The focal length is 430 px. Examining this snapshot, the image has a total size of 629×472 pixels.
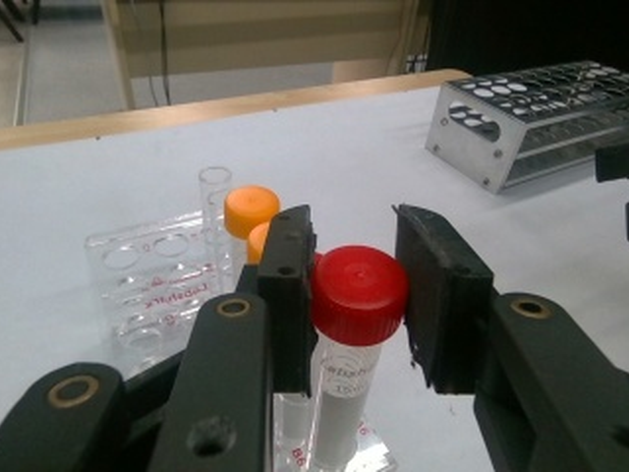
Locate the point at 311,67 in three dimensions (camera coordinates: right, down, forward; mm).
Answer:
(-19, -1071, 2716)

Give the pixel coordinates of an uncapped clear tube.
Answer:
(215, 193)

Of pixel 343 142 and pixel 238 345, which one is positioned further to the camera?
pixel 343 142

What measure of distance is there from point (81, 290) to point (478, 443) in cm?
25.2

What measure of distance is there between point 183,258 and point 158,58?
1.473 metres

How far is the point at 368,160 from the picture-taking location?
437 millimetres

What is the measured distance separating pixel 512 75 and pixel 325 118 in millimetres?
206

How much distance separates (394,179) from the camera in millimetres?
411

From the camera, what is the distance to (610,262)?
338 millimetres

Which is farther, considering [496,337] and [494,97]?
[494,97]

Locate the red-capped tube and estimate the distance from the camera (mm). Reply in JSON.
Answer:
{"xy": [358, 295], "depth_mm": 94}

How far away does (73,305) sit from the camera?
0.265 metres

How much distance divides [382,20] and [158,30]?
885 millimetres

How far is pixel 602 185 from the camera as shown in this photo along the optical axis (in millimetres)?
432

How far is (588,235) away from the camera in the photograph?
36.4cm

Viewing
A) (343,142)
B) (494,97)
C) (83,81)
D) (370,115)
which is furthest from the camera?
(83,81)

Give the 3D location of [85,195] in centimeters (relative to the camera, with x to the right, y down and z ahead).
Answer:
(-19.2, -3.4, 35.5)

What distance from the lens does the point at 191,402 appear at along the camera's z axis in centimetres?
5.3

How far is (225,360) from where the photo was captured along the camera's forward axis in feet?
0.196
